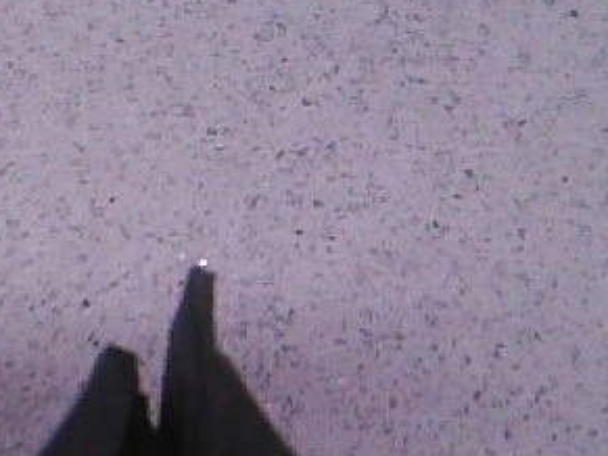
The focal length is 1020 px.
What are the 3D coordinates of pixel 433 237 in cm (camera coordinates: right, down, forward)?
(3.7, 0.3, 30.7)

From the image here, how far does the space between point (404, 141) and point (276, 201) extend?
0.151 feet

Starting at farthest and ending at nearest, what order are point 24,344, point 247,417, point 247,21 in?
point 247,21, point 24,344, point 247,417

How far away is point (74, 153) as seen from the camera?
29.5 cm

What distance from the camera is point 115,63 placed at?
30.9cm

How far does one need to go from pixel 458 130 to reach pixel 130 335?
0.396 ft

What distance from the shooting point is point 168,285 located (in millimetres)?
284

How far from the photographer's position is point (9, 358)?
0.879 feet

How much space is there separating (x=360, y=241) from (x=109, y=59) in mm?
94

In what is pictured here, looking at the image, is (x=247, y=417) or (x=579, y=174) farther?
(x=579, y=174)

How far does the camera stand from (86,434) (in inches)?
3.86

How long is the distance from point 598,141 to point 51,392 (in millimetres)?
184

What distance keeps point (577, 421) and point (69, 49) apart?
0.18m

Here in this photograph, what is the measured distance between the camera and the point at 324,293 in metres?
0.29

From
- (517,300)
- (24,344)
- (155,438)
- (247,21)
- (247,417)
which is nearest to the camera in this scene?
(247,417)

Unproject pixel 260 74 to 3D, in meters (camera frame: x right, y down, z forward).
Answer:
(-0.014, -0.048, 0.318)

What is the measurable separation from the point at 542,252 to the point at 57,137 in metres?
0.15

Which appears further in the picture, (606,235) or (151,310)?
(606,235)

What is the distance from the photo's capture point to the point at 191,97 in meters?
0.31

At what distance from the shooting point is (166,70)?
31.2cm

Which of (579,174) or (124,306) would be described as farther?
(579,174)

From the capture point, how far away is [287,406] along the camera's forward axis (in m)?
0.28

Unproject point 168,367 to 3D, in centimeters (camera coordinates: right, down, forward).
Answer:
(-1.7, 1.8, 13.0)
